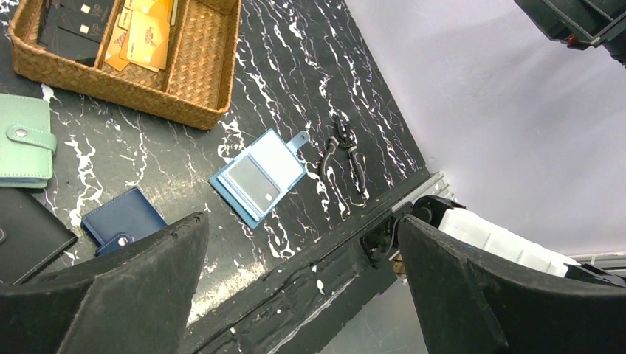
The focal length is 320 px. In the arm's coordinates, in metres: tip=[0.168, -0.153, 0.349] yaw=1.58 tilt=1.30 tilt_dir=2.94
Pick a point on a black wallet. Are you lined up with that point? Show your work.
Black wallet: at (35, 236)
Going straight down, the gripper lands at: (146, 268)
Gap right in the image ≈ -0.118 m
Gap up in the image ≈ 0.026 m
Image right, in the arm's axes = (cos(yaw), sin(yaw)) = (cos(1.58), sin(1.58)) = (-0.009, 1.000)
Image up, in the arm's axes = (-sin(yaw), cos(yaw)) = (-1.000, -0.009)
Move = gap right × image right + gap up × image up = -0.118 × (-0.009, 1.000) + 0.026 × (-1.000, -0.009) = (-0.025, -0.118) m
Target = tip + move = (0.168, -0.153) + (-0.025, -0.118) = (0.143, -0.271) m
Distance to move = √((-0.025)² + (-0.118)²) = 0.121 m
Lined up (within 0.02 m)? 0.121 ≥ 0.02, so no
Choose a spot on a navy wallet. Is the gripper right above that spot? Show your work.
Navy wallet: at (125, 220)
Going straight down, the gripper lands at: (146, 268)
Gap right in the image ≈ -0.037 m
Gap up in the image ≈ 0.053 m
Image right, in the arm's axes = (cos(yaw), sin(yaw)) = (cos(1.58), sin(1.58)) = (-0.009, 1.000)
Image up, in the arm's axes = (-sin(yaw), cos(yaw)) = (-1.000, -0.009)
Move = gap right × image right + gap up × image up = -0.037 × (-0.009, 1.000) + 0.053 × (-1.000, -0.009) = (-0.053, -0.037) m
Target = tip + move = (0.168, -0.153) + (-0.053, -0.037) = (0.115, -0.190) m
Distance to move = √((-0.053)² + (-0.037)²) = 0.065 m
Lined up (within 0.02 m)? 0.065 ≥ 0.02, so no
